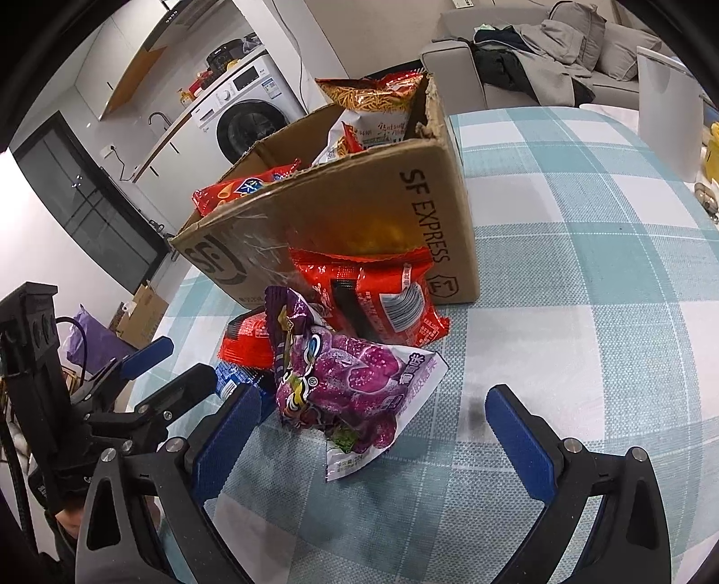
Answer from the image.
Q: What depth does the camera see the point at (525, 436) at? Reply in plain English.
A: The z-distance from the camera to the point at (525, 436) is 7.4 centimeters.
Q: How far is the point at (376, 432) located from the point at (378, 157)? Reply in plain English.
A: The estimated distance from the point at (378, 157) to the point at (376, 432) is 12.2 centimeters.
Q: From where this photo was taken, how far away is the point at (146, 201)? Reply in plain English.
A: In this image, the depth of the point at (146, 201) is roughly 188.6 centimeters.
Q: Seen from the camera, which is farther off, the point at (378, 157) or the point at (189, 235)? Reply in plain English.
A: Of the point at (378, 157) and the point at (189, 235), the more distant from the viewpoint is the point at (189, 235).
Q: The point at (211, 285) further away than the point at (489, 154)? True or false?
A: true
